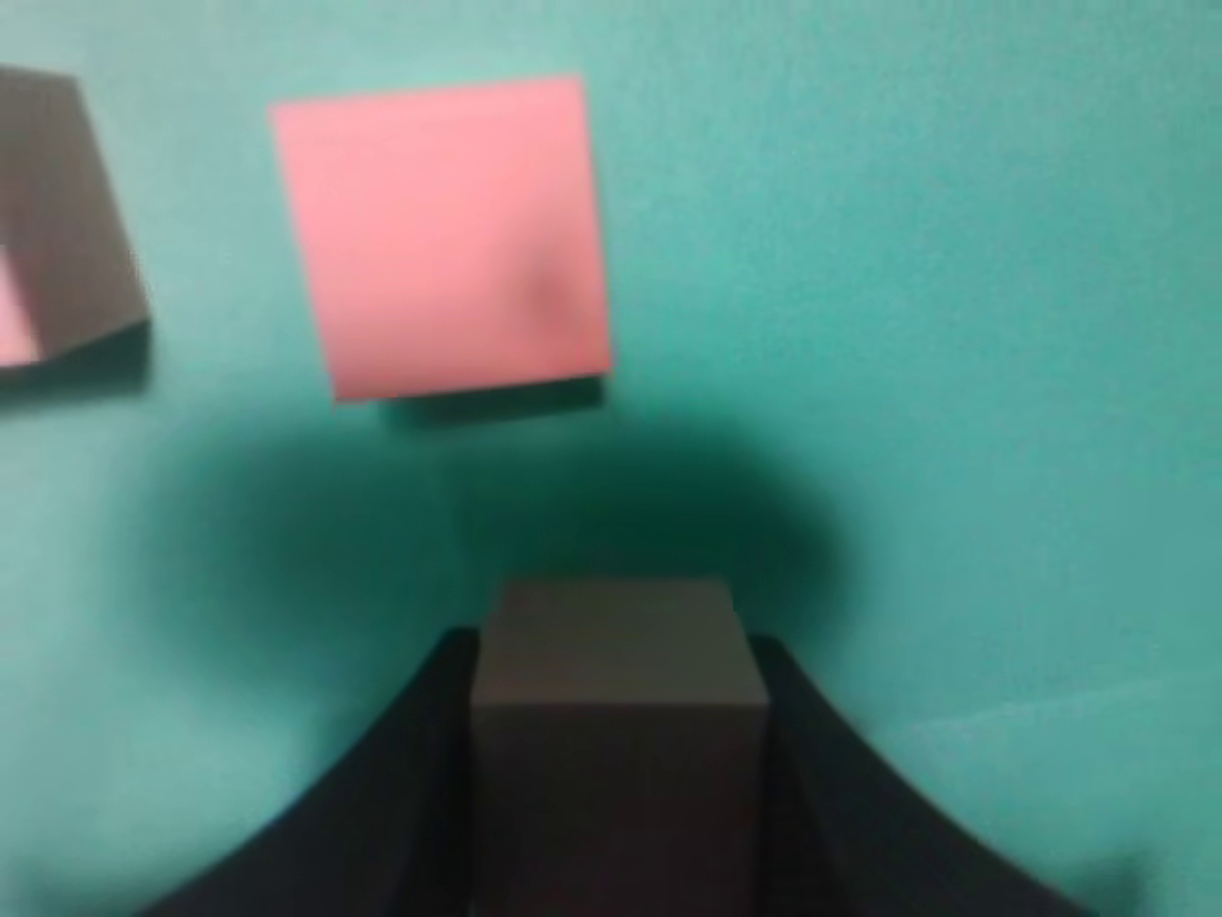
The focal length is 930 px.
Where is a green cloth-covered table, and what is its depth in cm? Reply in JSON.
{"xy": [953, 381], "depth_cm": 14.2}
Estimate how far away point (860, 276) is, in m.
0.137
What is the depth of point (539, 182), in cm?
10.0
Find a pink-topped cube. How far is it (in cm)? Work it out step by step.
Location: (443, 234)
Opposite edges: (305, 268), (601, 241)
Size in pixels = sqrt((601 - 305)^2 + (268 - 241)^2) = 297 px
Real size ≈ 3.2 cm
Depth = focal length * real size / size in pixels = 930 * 3.2 / 297 = 10.0 cm
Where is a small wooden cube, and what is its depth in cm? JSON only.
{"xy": [621, 660], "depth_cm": 10.5}
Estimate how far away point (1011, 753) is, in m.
0.164
